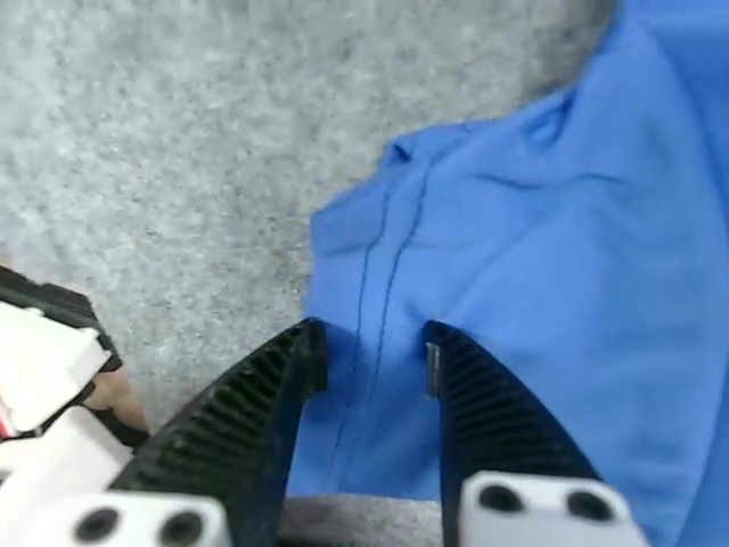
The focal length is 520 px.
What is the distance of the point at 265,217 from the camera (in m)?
0.110

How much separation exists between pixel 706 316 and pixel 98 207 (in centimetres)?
12.8

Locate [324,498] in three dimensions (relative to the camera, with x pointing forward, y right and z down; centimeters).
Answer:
(16.0, -1.0, 7.2)

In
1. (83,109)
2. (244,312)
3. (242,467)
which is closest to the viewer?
(242,467)

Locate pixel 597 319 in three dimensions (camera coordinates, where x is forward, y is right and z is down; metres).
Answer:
(0.105, 0.049, 0.011)

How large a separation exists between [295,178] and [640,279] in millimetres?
70

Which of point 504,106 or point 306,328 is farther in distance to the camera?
point 306,328

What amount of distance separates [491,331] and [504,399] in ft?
0.081

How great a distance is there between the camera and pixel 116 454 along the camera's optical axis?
0.140 meters

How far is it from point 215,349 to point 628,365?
96 millimetres

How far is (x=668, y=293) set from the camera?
0.100 meters

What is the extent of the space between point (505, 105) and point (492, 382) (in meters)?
0.048

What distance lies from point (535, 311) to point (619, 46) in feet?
0.167

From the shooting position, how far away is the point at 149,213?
11.5 cm

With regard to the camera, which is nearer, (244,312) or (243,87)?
(243,87)

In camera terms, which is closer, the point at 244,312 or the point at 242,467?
the point at 242,467

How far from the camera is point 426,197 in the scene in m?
0.097

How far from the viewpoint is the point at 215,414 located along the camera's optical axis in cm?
9.4

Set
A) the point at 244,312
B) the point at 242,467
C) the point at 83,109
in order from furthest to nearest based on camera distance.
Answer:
1. the point at 244,312
2. the point at 83,109
3. the point at 242,467

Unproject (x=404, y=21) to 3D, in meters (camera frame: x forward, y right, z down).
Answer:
(0.085, 0.008, -0.040)

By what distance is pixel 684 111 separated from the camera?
0.274ft

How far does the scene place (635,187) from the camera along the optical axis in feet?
0.301

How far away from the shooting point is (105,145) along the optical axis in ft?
0.353
